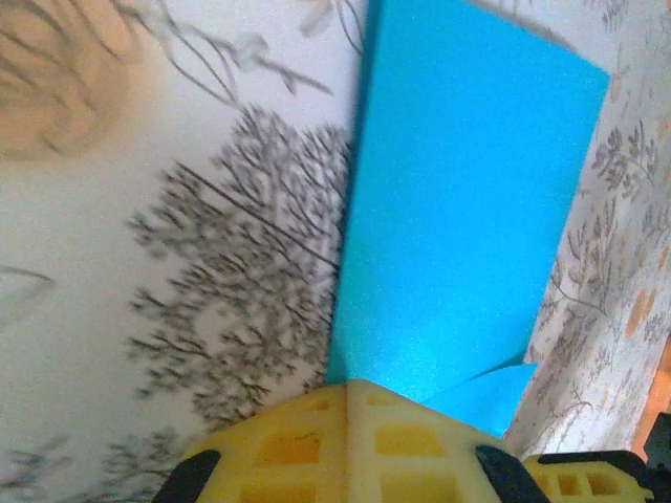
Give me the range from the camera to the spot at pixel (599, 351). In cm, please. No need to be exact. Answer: 25 centimeters
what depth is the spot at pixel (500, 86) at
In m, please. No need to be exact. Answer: 0.10 meters
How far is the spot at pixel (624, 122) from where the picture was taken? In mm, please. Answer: 176 millimeters
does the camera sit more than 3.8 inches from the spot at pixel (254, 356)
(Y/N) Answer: N
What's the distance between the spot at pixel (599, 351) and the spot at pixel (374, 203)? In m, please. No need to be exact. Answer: 0.24 meters
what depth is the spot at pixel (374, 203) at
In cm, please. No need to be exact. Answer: 8 centimeters
